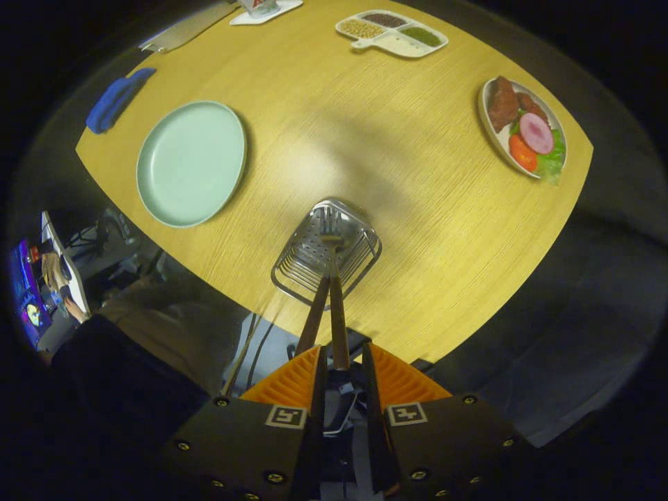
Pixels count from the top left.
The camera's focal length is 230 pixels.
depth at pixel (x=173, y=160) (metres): 0.273
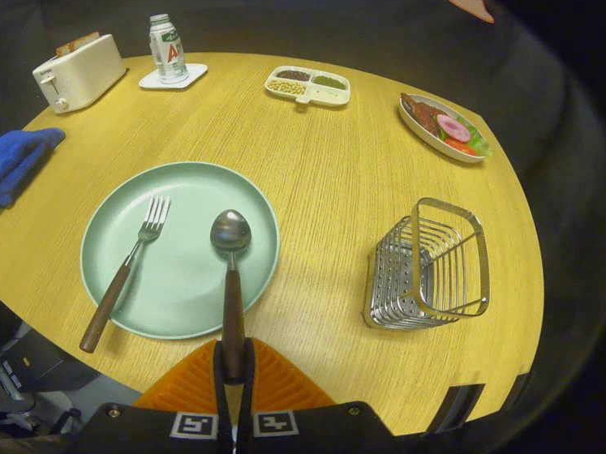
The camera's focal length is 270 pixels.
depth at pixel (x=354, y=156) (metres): 0.370
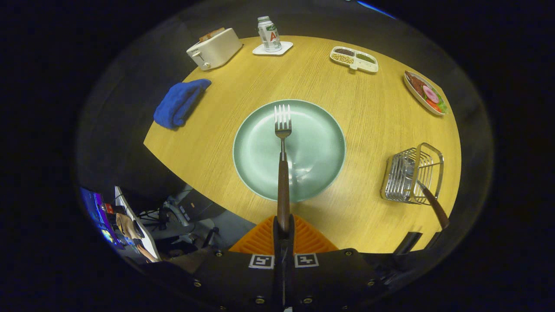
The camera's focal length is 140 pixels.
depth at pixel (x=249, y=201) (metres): 0.267
